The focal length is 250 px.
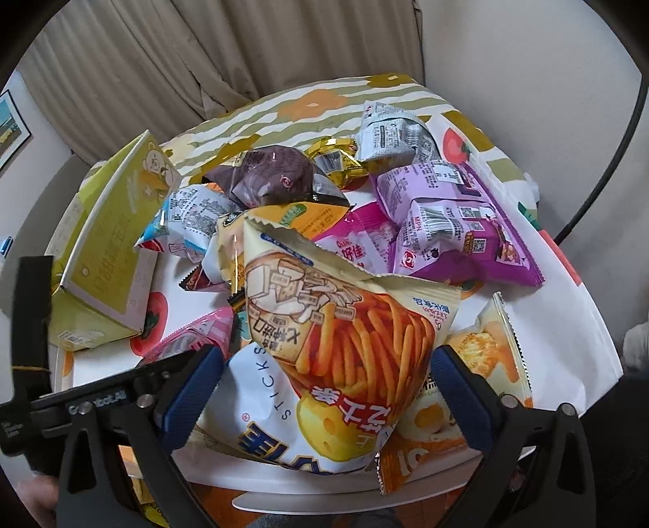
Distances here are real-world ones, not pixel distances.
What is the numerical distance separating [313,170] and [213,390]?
0.197m

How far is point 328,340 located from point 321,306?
0.011 metres

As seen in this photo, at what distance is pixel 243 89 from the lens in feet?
3.241

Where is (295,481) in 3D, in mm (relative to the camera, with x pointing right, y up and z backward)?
(-22, -148, -134)

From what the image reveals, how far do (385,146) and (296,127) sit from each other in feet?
2.239

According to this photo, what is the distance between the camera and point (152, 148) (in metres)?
0.282

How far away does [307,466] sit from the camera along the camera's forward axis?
79 mm

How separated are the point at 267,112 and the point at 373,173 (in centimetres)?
90.7

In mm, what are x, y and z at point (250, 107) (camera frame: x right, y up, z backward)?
(-347, 778, -923)

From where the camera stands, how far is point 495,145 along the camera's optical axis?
66.9 cm

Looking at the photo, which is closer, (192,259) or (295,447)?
(295,447)

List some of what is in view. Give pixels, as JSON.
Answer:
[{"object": "yellow-green cardboard box", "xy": [105, 259]}]

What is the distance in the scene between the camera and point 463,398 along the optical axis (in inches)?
2.75

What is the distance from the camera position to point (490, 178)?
184mm

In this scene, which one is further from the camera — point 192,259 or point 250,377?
point 192,259

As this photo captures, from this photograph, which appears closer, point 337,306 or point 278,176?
point 337,306

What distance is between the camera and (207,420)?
0.089 m

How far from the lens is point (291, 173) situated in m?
0.196
